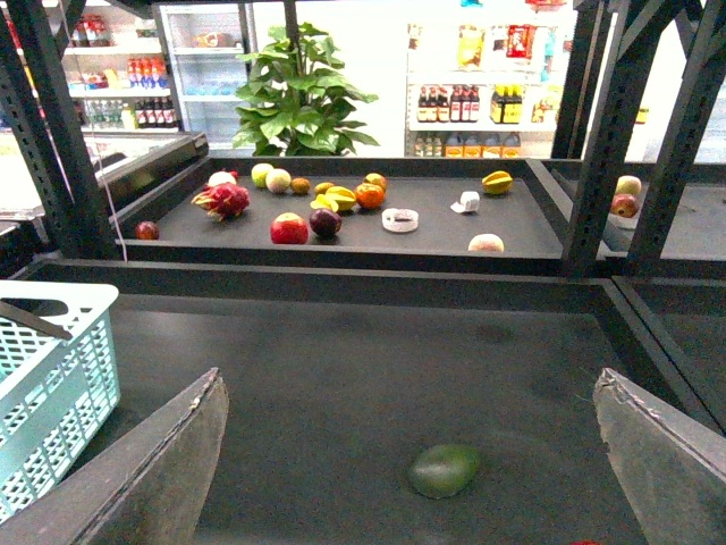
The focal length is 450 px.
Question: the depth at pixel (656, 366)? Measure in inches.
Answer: 25.7 in

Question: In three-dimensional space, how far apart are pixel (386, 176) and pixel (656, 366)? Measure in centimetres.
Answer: 111.4 cm

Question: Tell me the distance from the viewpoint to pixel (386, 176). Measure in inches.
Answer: 62.7 in

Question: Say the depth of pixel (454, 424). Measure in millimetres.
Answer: 636 mm

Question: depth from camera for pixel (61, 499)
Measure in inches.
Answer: 2.5 in

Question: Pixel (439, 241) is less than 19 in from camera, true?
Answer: Nope

